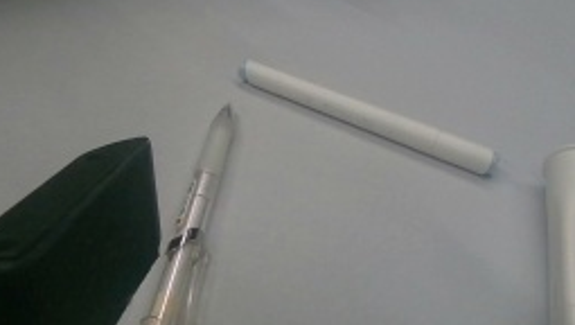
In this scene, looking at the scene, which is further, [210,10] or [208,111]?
[210,10]

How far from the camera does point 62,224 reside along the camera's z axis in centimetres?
6.3

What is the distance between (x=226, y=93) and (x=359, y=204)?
10.6 centimetres

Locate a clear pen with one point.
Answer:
[188, 247]

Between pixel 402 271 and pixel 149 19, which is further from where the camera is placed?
pixel 149 19

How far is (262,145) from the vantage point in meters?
0.239

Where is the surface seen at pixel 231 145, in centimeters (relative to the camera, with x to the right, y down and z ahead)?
(-2.7, -0.8, 23.9)

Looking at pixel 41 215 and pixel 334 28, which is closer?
pixel 41 215

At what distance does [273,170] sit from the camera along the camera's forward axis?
22.6cm

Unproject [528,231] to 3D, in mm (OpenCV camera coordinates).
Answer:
(99, 28, 196)

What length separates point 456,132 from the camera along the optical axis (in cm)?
24.4

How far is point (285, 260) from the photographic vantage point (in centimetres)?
18.9

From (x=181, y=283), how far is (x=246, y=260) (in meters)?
0.025

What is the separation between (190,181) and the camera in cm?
21.9

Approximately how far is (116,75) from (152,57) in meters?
0.026

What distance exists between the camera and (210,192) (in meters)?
0.212

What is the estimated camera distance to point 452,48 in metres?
0.308

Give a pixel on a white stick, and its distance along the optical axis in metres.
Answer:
(368, 118), 0.238 metres

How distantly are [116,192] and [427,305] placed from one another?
13.2cm
